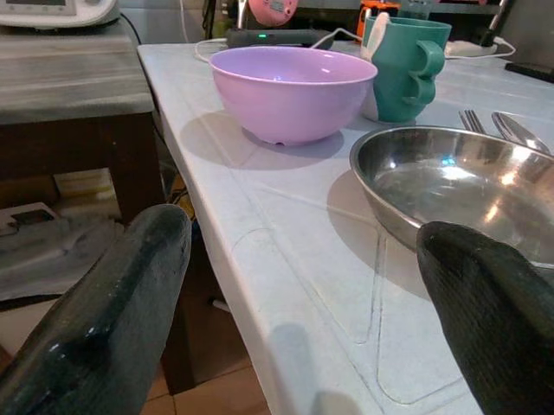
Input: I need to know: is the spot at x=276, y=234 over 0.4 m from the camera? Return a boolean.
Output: False
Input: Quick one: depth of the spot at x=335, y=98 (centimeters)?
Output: 25.5
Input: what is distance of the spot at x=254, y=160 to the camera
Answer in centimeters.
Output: 28.2
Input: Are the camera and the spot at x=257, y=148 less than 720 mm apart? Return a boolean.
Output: True
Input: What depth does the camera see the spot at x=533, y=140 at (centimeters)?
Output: 30.7
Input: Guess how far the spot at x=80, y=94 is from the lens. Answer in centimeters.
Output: 39.2
